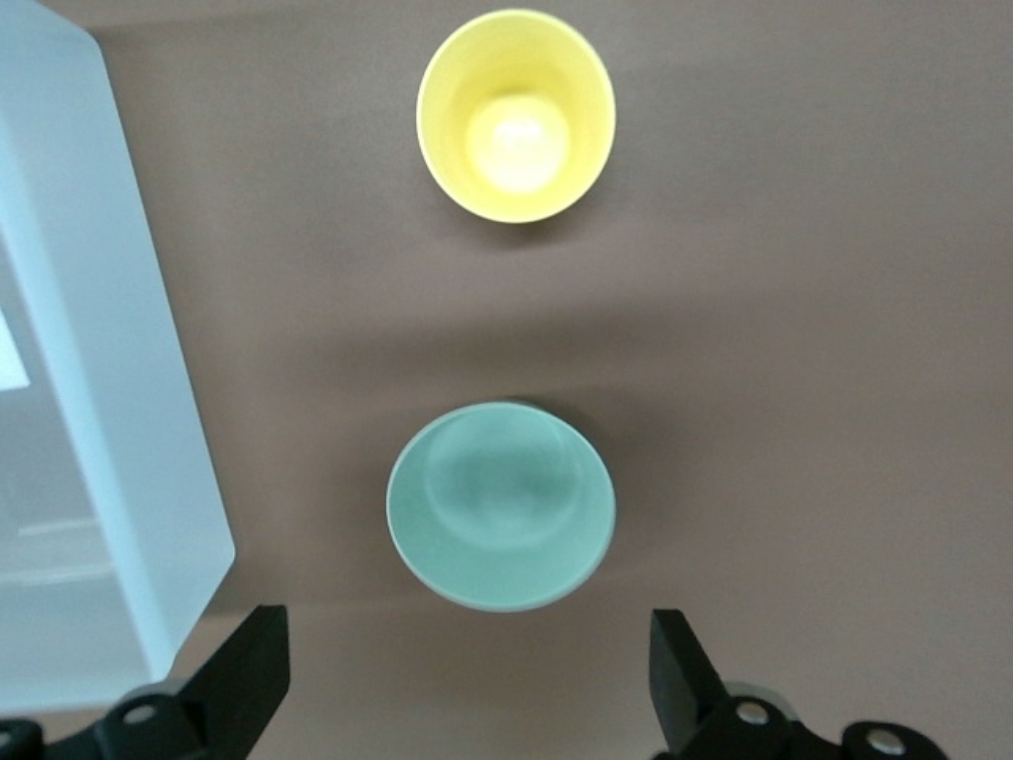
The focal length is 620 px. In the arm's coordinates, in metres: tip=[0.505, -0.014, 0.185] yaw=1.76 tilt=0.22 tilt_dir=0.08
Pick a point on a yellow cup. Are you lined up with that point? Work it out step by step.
Yellow cup: pixel (515, 114)
Where the gripper would land: (498, 408)
Offset right in the picture ≈ 0.010 m
Offset up in the picture ≈ 0.147 m
Picture right, in the arm's axes = (cos(yaw), sin(yaw)) = (cos(1.76), sin(1.76)) = (-0.188, 0.982)
Picture up, in the arm's axes = (-sin(yaw), cos(yaw)) = (-0.982, -0.188)
Move = offset right × picture right + offset up × picture up = 0.010 × (-0.188, 0.982) + 0.147 × (-0.982, -0.188) = (-0.146, -0.018) m
Goal = tip + move = (0.505, -0.014) + (-0.146, -0.018) = (0.359, -0.032) m
Distance to move = √((-0.146)² + (-0.018)²) = 0.147 m
Lined up (within 0.02 m)? 0.147 ≥ 0.02, so no
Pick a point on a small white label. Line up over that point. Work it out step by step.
Small white label: pixel (11, 371)
Where the gripper would land: (498, 408)
Offset right in the picture ≈ -0.281 m
Offset up in the picture ≈ 0.017 m
Picture right, in the arm's axes = (cos(yaw), sin(yaw)) = (cos(1.76), sin(1.76)) = (-0.188, 0.982)
Picture up, in the arm's axes = (-sin(yaw), cos(yaw)) = (-0.982, -0.188)
Move = offset right × picture right + offset up × picture up = -0.281 × (-0.188, 0.982) + 0.017 × (-0.982, -0.188) = (0.036, -0.279) m
Goal = tip + move = (0.505, -0.014) + (0.036, -0.279) = (0.541, -0.293) m
Distance to move = √(0.036² + (-0.279)²) = 0.281 m
Lined up before moving (within 0.02 m)? 0.281 ≥ 0.02, so no
